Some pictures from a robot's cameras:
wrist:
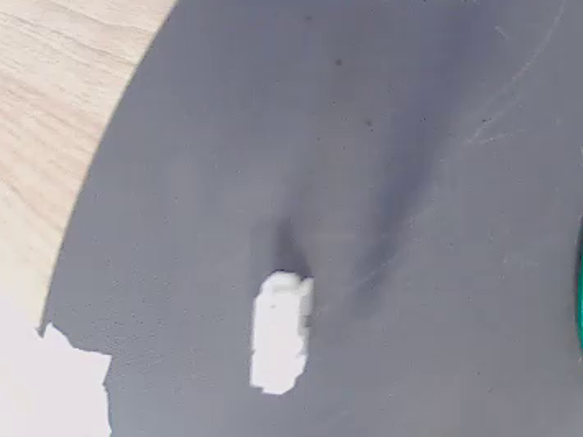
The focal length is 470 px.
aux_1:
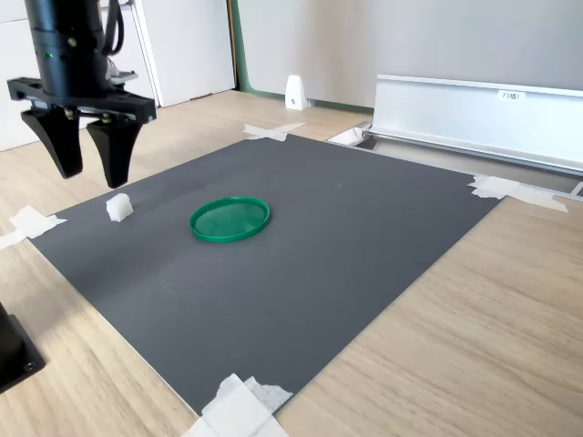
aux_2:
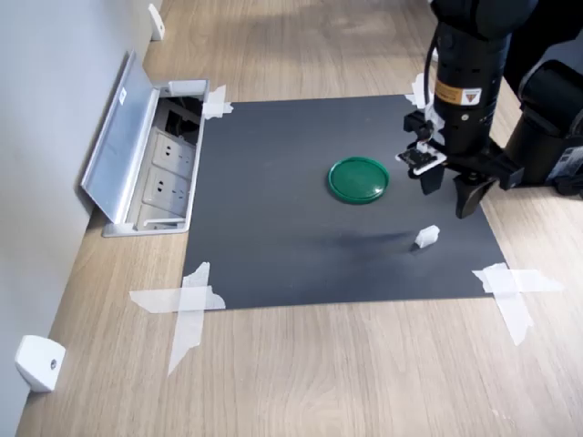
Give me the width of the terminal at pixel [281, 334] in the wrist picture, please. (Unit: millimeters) 16
